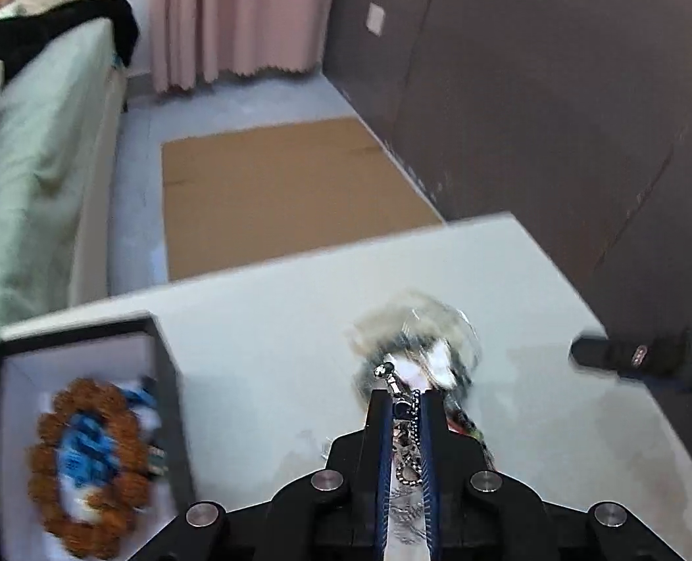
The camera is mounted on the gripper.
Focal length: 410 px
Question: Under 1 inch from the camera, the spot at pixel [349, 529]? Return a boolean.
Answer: False

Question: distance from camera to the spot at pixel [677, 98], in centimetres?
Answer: 38.5 centimetres.

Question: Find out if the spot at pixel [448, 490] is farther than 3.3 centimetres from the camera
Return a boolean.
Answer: True

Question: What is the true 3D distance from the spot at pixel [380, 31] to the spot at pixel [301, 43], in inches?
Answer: 16.4 inches.

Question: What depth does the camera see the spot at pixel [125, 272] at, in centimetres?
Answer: 80.5 centimetres.

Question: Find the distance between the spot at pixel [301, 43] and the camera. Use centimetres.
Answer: 135.9 centimetres.

